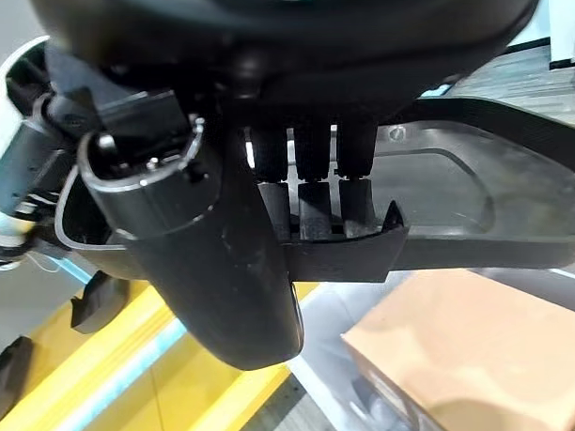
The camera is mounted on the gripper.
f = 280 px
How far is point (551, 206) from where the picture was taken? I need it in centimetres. 14.7 centimetres.
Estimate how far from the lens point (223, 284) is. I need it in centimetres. 6.2 centimetres.
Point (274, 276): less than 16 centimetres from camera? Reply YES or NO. YES.
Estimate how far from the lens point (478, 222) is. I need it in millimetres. 142 millimetres.
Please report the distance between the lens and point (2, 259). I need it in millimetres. 223 millimetres.
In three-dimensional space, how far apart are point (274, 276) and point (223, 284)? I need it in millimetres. 13 millimetres.
